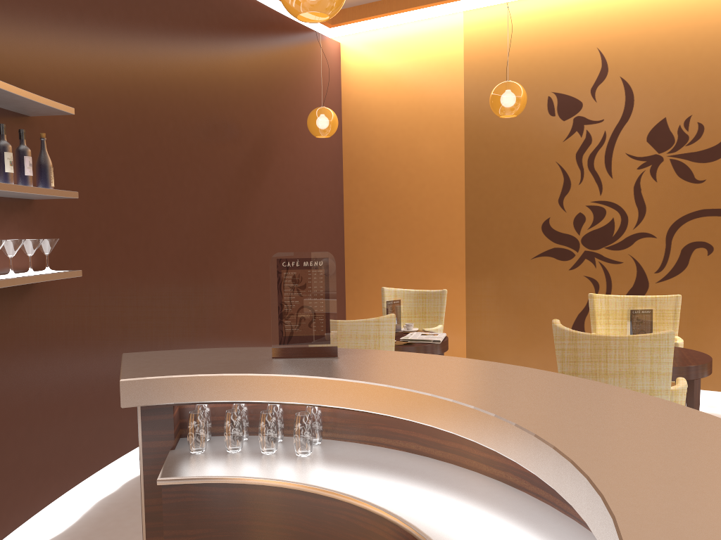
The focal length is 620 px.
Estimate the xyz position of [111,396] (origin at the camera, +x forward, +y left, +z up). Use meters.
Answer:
(4.11, 1.64, -0.84)

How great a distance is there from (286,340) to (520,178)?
451 cm

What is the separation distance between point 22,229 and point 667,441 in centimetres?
315

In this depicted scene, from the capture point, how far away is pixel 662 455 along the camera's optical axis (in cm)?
133

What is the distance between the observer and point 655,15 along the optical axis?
222 inches

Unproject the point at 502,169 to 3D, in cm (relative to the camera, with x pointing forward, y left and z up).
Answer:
(644, -146, 104)

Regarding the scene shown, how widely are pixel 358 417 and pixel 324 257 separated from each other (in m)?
0.62

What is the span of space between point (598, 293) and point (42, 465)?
4.89m

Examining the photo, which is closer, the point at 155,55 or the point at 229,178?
the point at 155,55

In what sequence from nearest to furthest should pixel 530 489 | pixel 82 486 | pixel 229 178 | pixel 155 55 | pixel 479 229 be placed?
pixel 530 489 → pixel 82 486 → pixel 155 55 → pixel 229 178 → pixel 479 229

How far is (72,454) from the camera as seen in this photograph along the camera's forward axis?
12.1ft

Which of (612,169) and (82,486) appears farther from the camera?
(612,169)

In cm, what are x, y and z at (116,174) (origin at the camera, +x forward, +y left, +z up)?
(417, 163, 64)

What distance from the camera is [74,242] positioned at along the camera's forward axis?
3.75 metres

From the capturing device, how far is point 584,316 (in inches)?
241

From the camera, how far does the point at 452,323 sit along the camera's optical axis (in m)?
6.82

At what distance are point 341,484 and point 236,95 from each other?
4.48 meters

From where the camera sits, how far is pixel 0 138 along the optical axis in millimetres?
2925

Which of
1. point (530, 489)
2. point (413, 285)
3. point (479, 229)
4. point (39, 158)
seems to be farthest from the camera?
point (413, 285)

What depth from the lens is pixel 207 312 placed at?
526 centimetres

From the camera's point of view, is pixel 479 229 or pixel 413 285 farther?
pixel 413 285

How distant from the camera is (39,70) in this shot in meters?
3.44

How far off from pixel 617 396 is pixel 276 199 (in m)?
4.84
